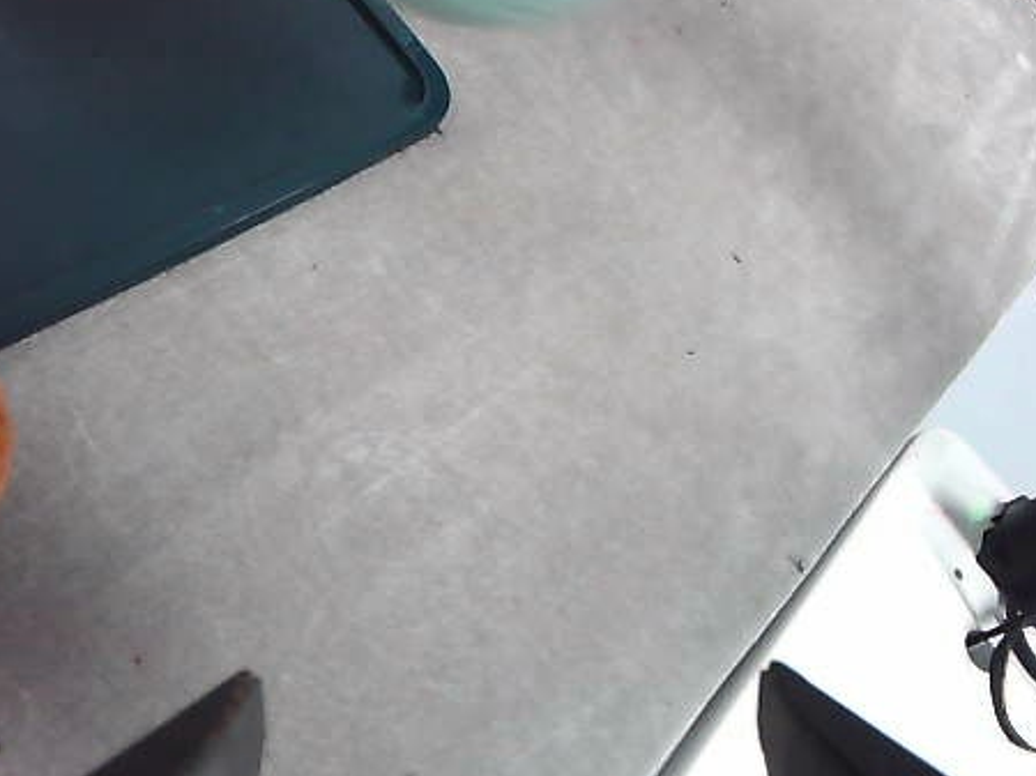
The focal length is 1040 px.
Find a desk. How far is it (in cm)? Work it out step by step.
Pixel: (452, 422)
Opposite edges: (166, 274), (714, 687)
Apparent span = √((714 - 166)² + (687 - 274)²) = 686 px
Physical span ≈ 25.6 cm
Distance from the camera = focal length · physical span / apparent span = 1040 · 25.6 / 686 = 38.8 cm
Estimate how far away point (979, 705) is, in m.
0.472
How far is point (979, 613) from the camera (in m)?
0.496
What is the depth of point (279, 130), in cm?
41.3
